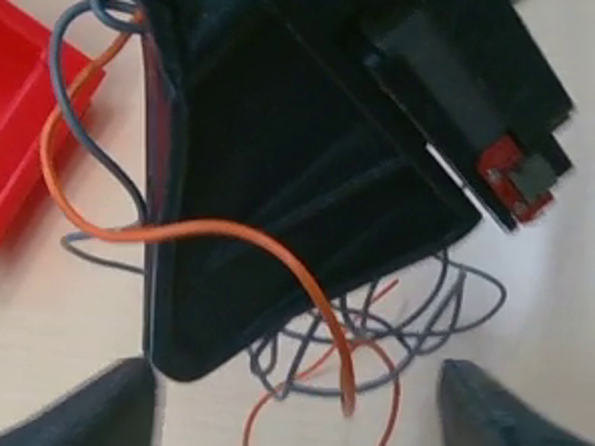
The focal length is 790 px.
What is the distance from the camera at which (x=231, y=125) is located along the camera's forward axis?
142 millimetres

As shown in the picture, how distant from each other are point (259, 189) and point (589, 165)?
201mm

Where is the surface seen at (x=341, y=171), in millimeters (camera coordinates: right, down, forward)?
(8, -10, 151)

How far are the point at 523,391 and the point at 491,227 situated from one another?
68mm

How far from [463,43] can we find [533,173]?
0.099 ft

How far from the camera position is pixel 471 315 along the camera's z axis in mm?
303

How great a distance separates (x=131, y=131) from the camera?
0.405 meters

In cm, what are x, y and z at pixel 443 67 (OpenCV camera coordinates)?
(2.3, -2.4, 12.5)

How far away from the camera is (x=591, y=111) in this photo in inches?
12.52

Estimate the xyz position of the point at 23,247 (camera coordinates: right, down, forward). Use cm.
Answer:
(-13.9, 1.3, 40.2)

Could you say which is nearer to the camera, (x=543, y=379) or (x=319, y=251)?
(x=319, y=251)

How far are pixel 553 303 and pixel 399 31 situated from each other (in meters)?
0.200

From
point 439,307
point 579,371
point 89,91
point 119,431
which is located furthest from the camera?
point 89,91

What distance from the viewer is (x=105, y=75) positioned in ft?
1.399

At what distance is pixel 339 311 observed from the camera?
1.061 feet

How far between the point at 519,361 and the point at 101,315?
192 millimetres

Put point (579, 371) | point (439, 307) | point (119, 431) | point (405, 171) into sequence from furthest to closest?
point (439, 307) → point (579, 371) → point (405, 171) → point (119, 431)

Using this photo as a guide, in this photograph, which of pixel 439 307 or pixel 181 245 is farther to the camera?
pixel 439 307

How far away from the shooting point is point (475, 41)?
121 mm

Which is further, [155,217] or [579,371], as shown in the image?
[579,371]

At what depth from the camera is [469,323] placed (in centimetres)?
30.2

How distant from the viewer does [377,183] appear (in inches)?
5.97
